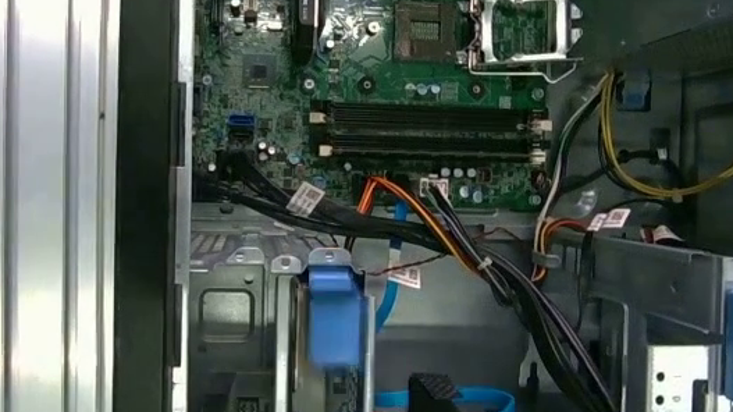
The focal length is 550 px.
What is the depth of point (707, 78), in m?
0.380
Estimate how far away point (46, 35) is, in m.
0.372
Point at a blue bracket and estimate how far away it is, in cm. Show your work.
Position in the image: (337, 302)
Opposite edges: (309, 309), (363, 309)
Size in the image = 363 − 309 = 54 px
Real size ≈ 2.3 cm
Depth = focal length × real size / size in the image = 550 × 2.3 / 54 = 23.4 cm
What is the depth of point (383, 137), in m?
0.361
